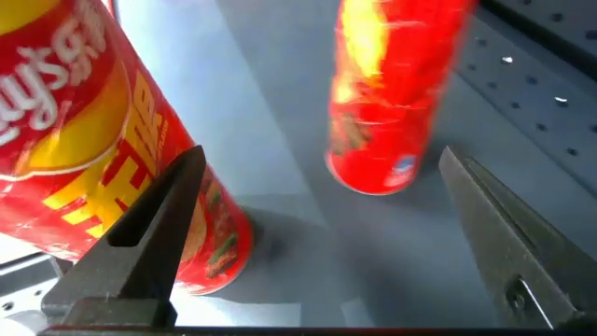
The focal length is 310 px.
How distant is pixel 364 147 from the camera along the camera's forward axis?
16.9cm

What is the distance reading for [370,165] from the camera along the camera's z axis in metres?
0.182

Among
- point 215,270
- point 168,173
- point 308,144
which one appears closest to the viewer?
point 168,173

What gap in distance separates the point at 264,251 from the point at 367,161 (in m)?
0.096

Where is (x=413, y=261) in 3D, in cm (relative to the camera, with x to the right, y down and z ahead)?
(7.6, 6.2, 19.6)

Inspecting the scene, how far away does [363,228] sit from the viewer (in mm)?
210

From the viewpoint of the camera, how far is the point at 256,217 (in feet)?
0.747

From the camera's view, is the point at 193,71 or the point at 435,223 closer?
the point at 435,223

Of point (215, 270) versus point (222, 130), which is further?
point (222, 130)

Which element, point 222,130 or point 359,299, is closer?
point 359,299

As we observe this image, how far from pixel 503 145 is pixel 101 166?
25.9 cm

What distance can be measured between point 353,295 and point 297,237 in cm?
5.3

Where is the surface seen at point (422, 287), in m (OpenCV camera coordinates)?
(0.079, 0.075, 0.189)

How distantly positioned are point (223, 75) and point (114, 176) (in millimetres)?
233

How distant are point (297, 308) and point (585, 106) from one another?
0.220m

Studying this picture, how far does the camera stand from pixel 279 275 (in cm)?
20.4

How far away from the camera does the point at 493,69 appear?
0.237 meters

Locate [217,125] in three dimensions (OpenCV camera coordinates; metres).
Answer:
(-0.070, -0.037, 0.272)

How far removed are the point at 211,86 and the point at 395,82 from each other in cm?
21.6

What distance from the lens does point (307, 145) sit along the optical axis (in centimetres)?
25.0

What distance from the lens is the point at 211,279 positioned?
18.1 cm

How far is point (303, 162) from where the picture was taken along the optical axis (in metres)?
0.243

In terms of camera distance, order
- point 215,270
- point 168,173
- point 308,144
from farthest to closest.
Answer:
point 308,144 > point 215,270 > point 168,173
